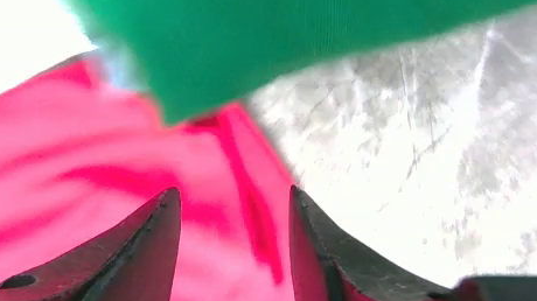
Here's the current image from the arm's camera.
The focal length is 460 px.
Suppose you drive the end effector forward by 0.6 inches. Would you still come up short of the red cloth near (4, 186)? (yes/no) Yes
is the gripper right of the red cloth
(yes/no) Yes
